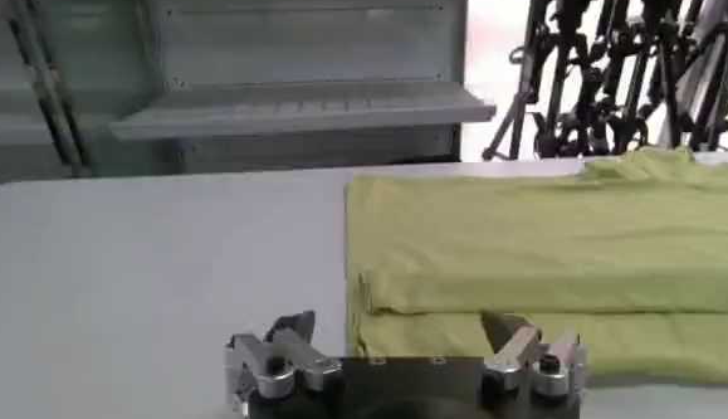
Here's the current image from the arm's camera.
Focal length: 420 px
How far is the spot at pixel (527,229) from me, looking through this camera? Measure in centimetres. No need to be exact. 36 centimetres.
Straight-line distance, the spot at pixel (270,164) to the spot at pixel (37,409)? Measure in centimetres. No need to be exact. 116 centimetres.
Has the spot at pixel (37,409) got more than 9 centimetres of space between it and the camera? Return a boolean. True
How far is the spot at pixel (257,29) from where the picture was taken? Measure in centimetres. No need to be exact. 122 centimetres.
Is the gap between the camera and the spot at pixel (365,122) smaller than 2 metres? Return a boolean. True
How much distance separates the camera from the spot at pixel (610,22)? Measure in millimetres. 969 millimetres.
